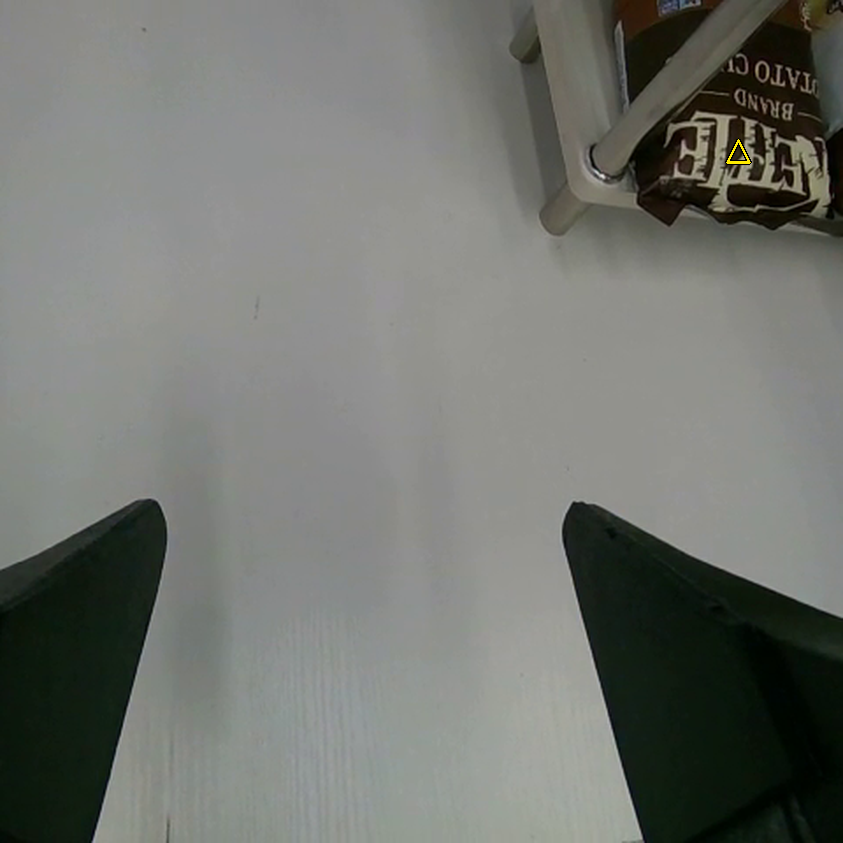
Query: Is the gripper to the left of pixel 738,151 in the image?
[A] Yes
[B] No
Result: A
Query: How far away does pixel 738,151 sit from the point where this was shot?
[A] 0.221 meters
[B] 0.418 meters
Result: B
